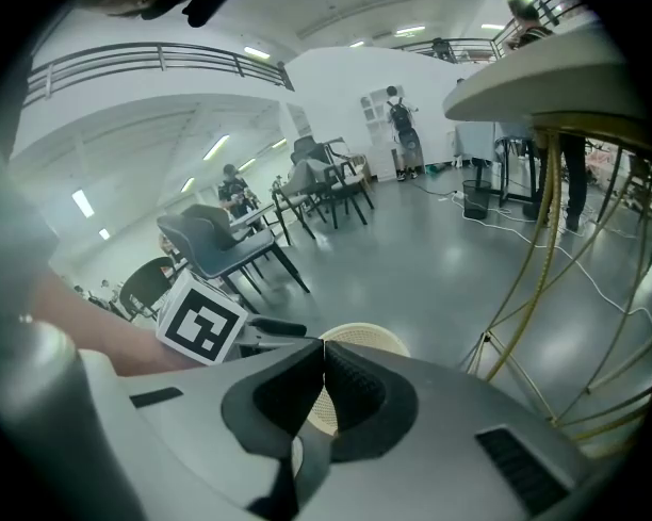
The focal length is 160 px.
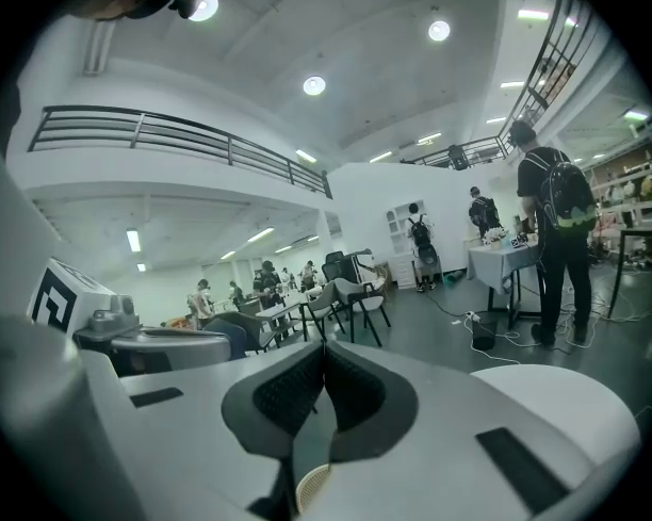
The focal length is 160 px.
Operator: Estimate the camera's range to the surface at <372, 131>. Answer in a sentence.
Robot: The distance between the lens and the surface at <372, 131> is 19.6 feet.
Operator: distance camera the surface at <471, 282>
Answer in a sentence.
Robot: Seen from the camera, the surface at <471, 282> lies at a depth of 8.5 feet.
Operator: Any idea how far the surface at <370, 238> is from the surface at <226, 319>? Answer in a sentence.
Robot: The actual distance between the surface at <370, 238> and the surface at <226, 319> is close to 13.3 feet.
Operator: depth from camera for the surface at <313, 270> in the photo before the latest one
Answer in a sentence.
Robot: The z-distance from the camera to the surface at <313, 270> in the photo before the latest one is 4.3 feet.
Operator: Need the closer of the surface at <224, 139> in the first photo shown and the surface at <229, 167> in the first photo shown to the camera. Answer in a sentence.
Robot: The nearer to the camera, of the surface at <224, 139> in the first photo shown and the surface at <229, 167> in the first photo shown, is the surface at <229, 167> in the first photo shown.
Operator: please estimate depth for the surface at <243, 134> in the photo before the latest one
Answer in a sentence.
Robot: From the lens, the surface at <243, 134> in the photo before the latest one is about 12.1 feet away.
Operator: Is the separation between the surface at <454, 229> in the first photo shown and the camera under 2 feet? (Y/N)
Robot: N
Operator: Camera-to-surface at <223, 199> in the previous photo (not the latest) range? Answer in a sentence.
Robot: The camera sees the surface at <223, 199> in the previous photo (not the latest) at a depth of 7.4 feet.
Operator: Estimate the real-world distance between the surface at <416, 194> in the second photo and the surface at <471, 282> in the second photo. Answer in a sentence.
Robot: A string stretched from the surface at <416, 194> in the second photo to the surface at <471, 282> in the second photo would measure 8.3 feet.
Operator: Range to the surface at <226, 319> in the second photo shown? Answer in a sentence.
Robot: The surface at <226, 319> in the second photo shown has a depth from the camera of 3.9 feet.
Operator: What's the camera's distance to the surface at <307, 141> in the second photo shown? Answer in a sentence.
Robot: Measured from the camera, the surface at <307, 141> in the second photo shown is 18.5 feet away.
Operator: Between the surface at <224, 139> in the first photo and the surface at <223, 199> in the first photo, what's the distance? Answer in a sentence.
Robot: distance from the surface at <224, 139> in the first photo to the surface at <223, 199> in the first photo is roughly 7.6 feet
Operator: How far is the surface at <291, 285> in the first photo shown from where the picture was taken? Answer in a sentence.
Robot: Looking through the camera, the surface at <291, 285> in the first photo shown is about 4.1 feet away.
